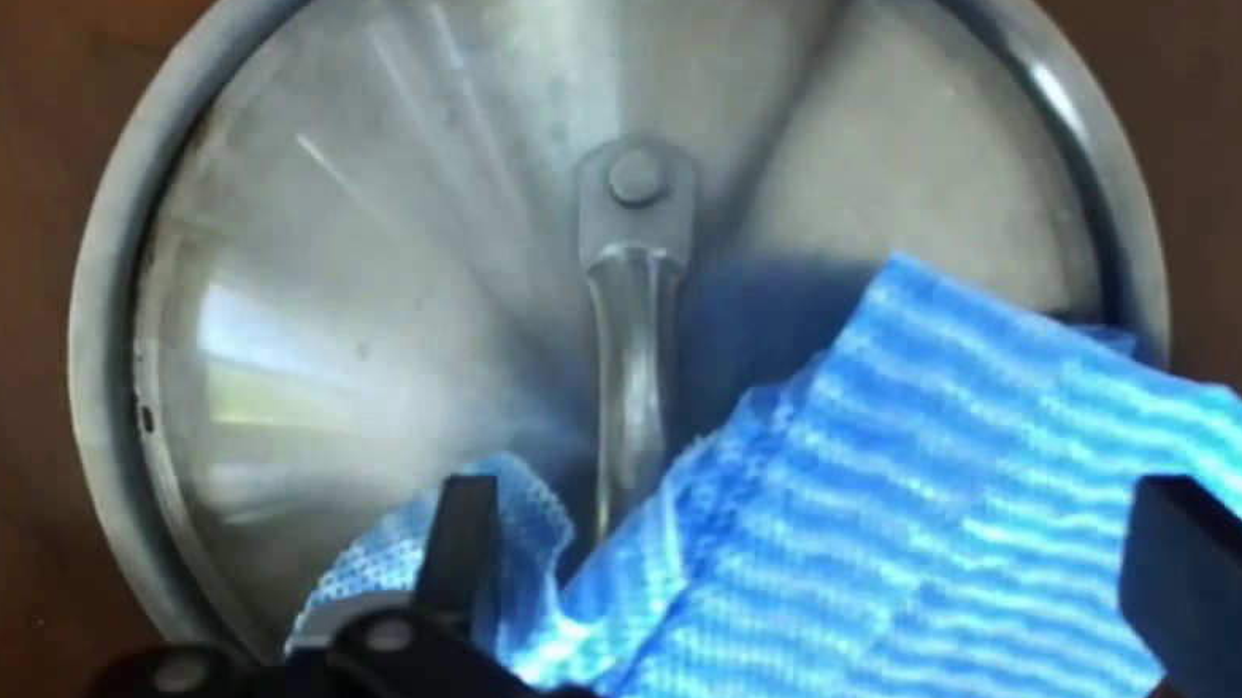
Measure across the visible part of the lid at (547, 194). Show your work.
Physical size ≈ 17.4 cm
Endpoints: (70, 352), (1057, 27)
Size in pixels = √((1057 - 70)² + (352 - 27)²) = 1039 px
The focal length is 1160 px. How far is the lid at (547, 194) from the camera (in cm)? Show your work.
Distance from the camera = focal length × physical size / size in pixels = 1160 × 17.4 / 1039 = 19.4 cm
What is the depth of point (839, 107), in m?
0.190
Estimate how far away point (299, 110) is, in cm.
19.3
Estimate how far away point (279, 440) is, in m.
0.216
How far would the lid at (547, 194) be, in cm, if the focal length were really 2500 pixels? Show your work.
Distance from the camera = focal length × physical size / size in pixels = 2500 × 17.4 / 1039 = 41.9 cm
